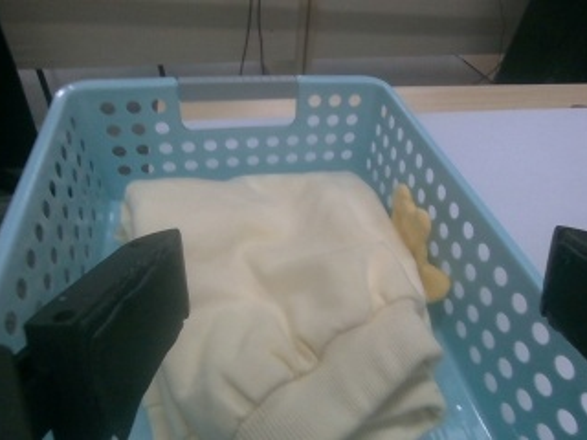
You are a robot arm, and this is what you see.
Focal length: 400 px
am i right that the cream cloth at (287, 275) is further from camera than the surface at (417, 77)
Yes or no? no
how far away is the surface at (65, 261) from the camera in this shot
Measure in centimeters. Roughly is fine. Estimated at 20 centimeters.
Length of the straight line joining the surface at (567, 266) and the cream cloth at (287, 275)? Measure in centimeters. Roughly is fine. Straight line: 14 centimeters.
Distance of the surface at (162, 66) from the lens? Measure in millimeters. It's roughly 1466 millimeters from the lens.
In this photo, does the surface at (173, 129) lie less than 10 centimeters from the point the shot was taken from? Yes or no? no
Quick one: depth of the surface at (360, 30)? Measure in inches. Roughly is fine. 57 inches from the camera.
